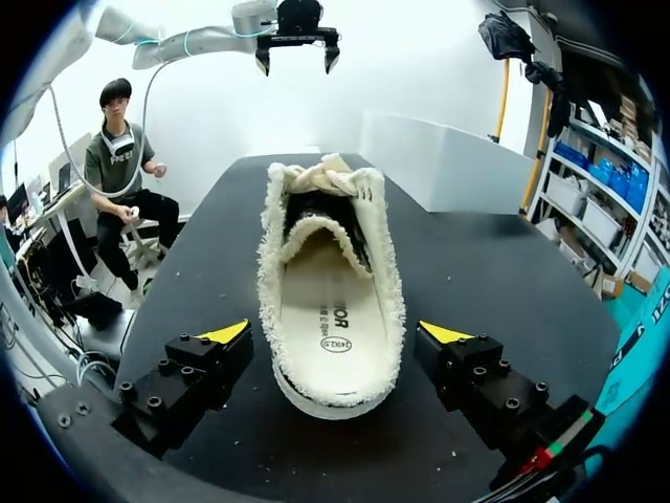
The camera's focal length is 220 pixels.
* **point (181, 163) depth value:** 1.26m
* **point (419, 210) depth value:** 0.33m
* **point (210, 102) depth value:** 1.06m
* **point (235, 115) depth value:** 1.16m
